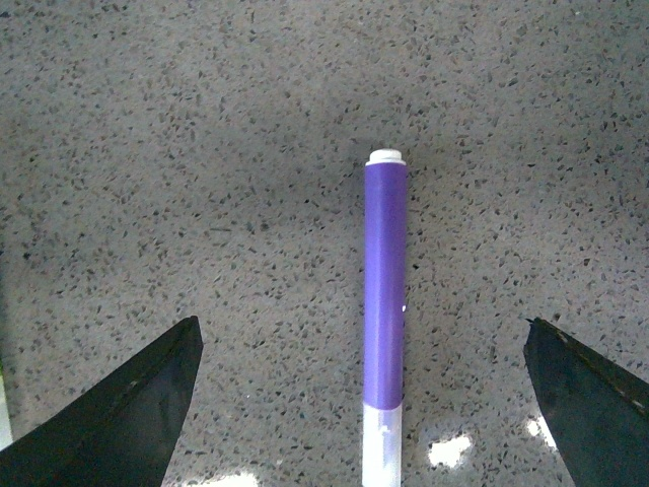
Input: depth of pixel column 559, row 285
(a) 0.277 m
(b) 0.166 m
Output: b
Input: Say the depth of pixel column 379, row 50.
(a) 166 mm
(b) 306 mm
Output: a
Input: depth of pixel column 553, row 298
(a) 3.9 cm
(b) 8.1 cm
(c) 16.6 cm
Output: c
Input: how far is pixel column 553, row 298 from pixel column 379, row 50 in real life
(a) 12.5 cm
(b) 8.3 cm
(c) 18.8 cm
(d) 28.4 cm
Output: a
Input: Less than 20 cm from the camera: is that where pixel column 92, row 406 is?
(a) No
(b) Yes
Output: b
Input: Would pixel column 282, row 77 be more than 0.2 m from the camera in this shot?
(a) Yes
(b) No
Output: b
